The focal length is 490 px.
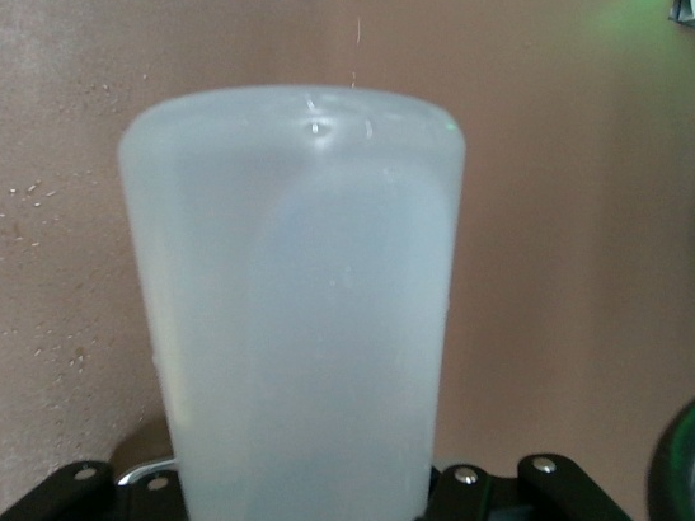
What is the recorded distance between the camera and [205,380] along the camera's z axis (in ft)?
0.326

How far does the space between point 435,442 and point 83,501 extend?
1.116 feet

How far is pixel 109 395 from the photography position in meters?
0.281

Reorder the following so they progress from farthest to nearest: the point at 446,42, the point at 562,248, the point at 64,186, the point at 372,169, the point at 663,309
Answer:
1. the point at 663,309
2. the point at 562,248
3. the point at 446,42
4. the point at 64,186
5. the point at 372,169

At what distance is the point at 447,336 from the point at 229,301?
313 mm

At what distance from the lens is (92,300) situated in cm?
26.7

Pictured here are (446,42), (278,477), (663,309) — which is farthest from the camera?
(663,309)

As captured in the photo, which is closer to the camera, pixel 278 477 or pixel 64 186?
pixel 278 477

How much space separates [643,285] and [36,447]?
55.5 centimetres

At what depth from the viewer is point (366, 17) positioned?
0.313 metres

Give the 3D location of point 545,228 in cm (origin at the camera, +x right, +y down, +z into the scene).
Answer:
(17.6, -2.9, 43.1)

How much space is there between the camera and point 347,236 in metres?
0.113

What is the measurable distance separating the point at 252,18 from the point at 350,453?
260 mm

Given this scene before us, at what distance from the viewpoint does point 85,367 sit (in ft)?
0.891

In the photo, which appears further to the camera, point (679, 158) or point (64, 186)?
point (679, 158)

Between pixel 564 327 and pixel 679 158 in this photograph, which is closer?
pixel 564 327

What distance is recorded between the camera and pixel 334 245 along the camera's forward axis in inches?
4.40

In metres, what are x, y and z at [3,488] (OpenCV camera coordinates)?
(-0.180, 0.119, 0.263)

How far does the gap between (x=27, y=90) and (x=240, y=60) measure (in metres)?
0.108

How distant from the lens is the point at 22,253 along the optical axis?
248mm

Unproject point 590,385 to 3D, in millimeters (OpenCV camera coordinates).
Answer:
(252, 130, 505)

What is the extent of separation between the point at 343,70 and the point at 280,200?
22.7cm

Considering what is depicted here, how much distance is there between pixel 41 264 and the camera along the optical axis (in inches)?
9.94
